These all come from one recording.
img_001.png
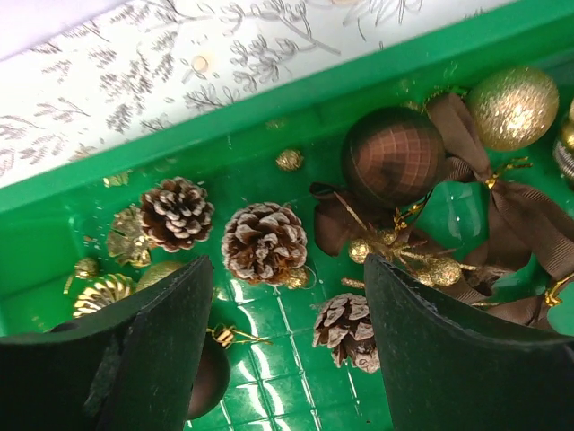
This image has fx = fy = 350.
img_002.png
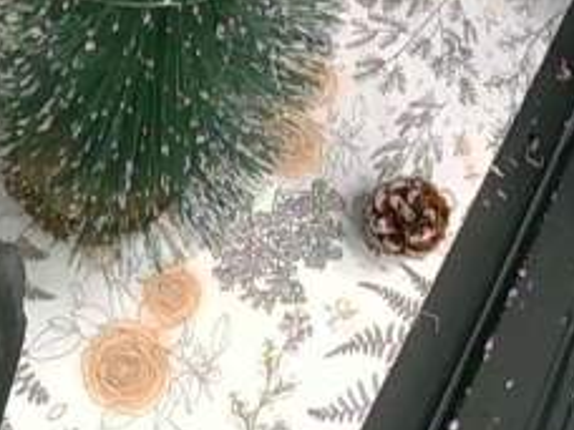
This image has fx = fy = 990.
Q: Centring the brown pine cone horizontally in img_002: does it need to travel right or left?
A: Left.
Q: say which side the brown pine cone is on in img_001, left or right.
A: Left.
